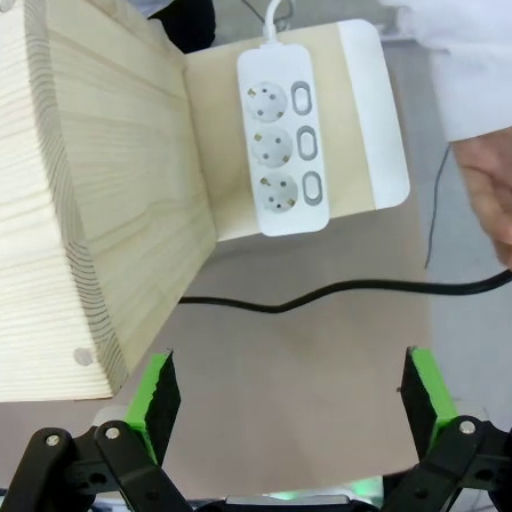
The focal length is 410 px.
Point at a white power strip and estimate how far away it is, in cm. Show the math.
Location: (274, 71)
Opposite edges: (246, 136), (319, 127)
Apparent size = sqrt((319 - 246)^2 + (136 - 127)^2) = 74 px
Real size: about 6.8 cm
Depth = focal length * real size / apparent size = 410 * 6.8 / 74 = 37.7 cm
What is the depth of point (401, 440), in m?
0.547
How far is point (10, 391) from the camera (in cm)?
14.8
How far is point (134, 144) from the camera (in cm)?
22.4
